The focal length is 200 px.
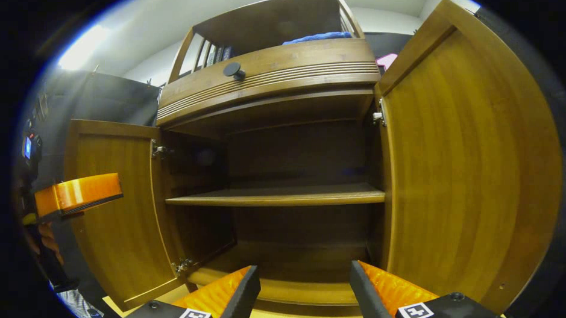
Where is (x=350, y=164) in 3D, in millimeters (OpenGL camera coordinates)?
(245, -17, -672)

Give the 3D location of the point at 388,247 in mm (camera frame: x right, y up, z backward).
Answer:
(180, -166, -260)

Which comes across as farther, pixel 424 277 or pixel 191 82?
pixel 191 82

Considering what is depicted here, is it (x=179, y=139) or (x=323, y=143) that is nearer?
(x=179, y=139)

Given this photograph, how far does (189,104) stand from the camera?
426mm

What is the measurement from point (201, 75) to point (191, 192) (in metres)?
0.401

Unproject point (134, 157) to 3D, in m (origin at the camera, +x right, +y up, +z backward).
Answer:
(-0.373, 0.022, -0.380)

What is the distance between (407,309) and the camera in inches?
1.87

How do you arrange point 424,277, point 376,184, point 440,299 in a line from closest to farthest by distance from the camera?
point 440,299, point 424,277, point 376,184

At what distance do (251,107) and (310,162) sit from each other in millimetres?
385

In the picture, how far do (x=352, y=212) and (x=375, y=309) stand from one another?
2.121 feet

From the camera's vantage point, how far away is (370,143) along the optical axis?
474mm

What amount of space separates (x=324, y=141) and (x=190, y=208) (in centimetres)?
53.8

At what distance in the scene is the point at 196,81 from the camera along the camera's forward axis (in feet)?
1.427

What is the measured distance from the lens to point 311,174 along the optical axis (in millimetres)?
710

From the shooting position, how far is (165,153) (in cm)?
48.0

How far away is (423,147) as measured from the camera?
169 mm

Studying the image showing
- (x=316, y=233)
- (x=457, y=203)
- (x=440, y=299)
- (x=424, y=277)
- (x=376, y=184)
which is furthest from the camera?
(x=316, y=233)

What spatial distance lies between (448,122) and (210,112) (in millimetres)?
442

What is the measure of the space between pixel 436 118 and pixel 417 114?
0.042 metres

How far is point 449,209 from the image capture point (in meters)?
0.117

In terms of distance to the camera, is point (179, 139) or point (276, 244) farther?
point (276, 244)

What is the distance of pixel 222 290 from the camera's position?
91 mm
